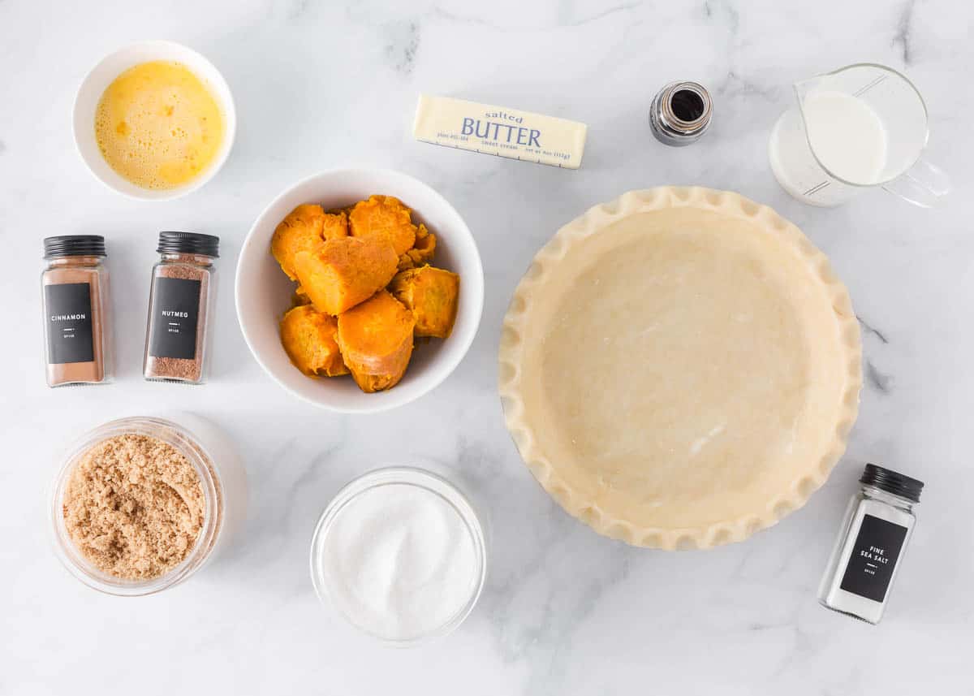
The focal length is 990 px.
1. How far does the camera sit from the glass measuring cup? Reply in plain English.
I'd say 0.710 m.
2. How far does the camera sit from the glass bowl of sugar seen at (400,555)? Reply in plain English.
Close to 0.671 m.
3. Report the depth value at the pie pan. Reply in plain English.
0.719 m.
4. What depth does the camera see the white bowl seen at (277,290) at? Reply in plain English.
Its depth is about 0.689 m.
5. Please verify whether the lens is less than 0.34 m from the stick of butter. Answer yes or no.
No
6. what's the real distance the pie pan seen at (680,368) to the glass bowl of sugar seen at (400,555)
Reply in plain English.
~0.241 m
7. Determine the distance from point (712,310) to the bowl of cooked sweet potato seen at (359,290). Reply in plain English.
Looks like 0.262 m.
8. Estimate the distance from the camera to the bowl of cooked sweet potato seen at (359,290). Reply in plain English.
Somewhere near 0.629 m.
